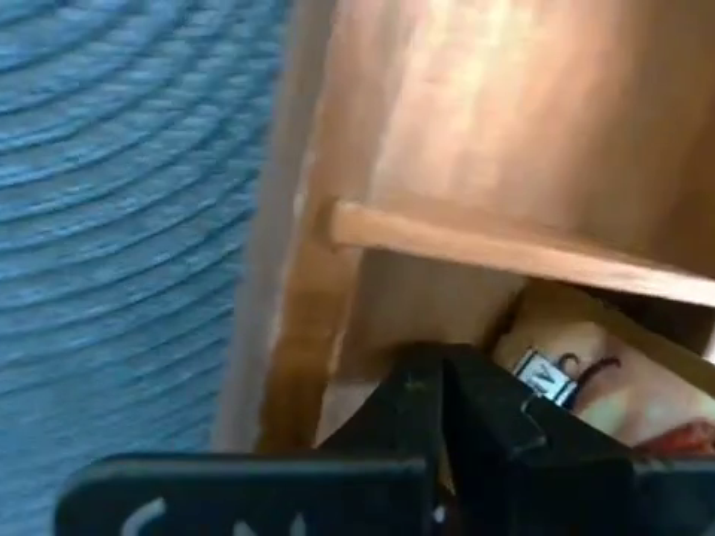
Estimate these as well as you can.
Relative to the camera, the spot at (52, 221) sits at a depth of 8.8 centimetres.
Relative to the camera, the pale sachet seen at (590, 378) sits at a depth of 9.6 centimetres.
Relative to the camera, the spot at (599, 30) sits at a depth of 9.9 centimetres.
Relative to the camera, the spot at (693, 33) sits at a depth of 10.8 centimetres.
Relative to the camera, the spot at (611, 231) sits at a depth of 11.7 centimetres.
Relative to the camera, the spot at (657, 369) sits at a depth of 9.0 centimetres.
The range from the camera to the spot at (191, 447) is 10.8 centimetres.
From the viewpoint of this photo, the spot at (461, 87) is 9.0 centimetres away.
